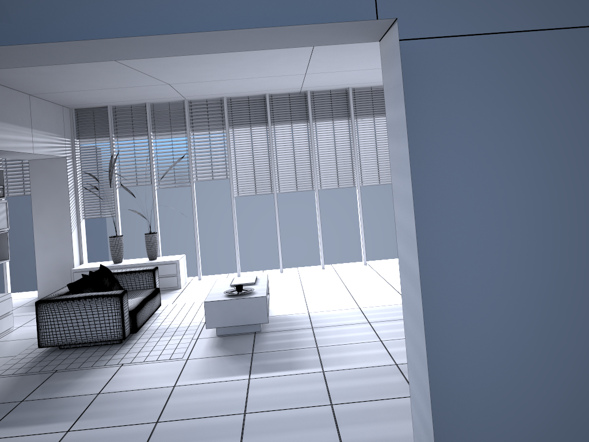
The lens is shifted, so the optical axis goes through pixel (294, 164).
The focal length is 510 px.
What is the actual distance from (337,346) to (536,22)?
3.34m

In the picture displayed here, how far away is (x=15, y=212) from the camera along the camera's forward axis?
50.2 feet

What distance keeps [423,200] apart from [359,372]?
2185mm

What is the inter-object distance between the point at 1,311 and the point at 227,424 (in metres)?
4.05

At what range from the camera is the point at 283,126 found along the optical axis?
8762 mm

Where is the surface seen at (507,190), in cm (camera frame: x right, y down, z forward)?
(104, 12, 247)

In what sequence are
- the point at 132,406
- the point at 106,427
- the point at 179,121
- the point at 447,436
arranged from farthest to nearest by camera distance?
the point at 179,121 > the point at 132,406 > the point at 106,427 > the point at 447,436

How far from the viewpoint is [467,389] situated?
7.99 ft

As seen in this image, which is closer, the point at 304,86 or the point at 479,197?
the point at 479,197

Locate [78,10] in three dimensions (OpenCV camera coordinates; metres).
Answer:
(-1.03, -0.74, 2.41)

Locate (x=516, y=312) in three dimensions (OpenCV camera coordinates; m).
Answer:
(1.07, 0.72, 2.45)

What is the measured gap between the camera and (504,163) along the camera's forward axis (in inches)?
97.3

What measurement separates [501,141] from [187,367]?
11.1ft

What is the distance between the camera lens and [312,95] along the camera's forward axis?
347 inches

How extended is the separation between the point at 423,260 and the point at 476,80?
2.99ft

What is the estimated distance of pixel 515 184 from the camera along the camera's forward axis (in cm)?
247

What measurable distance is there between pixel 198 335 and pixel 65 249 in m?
3.88

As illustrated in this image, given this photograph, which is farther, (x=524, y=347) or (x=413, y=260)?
(x=524, y=347)

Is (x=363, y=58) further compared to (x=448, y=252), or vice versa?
(x=363, y=58)

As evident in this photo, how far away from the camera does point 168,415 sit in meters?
3.57

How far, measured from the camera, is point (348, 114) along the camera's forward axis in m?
8.81

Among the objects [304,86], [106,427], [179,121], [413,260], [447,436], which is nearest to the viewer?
[413,260]

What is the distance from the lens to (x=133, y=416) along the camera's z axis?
359 cm
